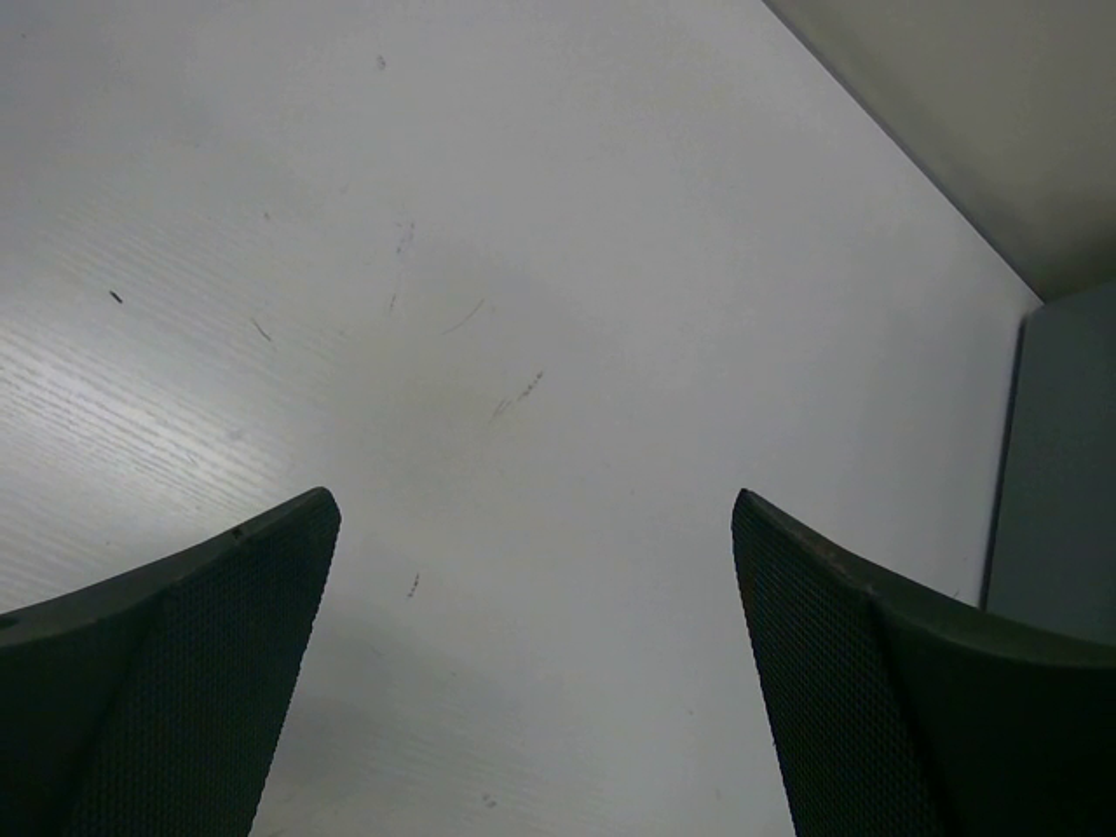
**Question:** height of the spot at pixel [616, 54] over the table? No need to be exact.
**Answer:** 0 millimetres.

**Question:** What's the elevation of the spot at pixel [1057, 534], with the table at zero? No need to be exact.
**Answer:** 58 millimetres.

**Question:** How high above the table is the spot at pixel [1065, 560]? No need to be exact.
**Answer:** 67 millimetres.

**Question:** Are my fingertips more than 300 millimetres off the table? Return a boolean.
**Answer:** False.

